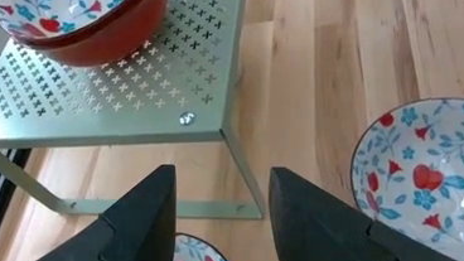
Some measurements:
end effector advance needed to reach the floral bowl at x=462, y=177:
15.5 cm
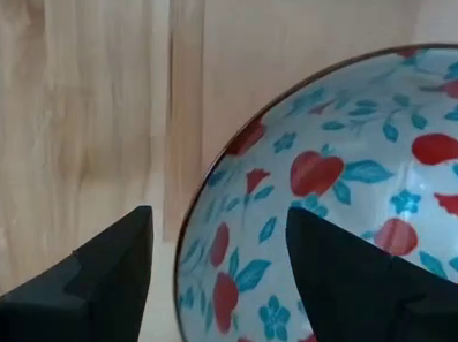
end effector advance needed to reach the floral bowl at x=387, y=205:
4.0 cm
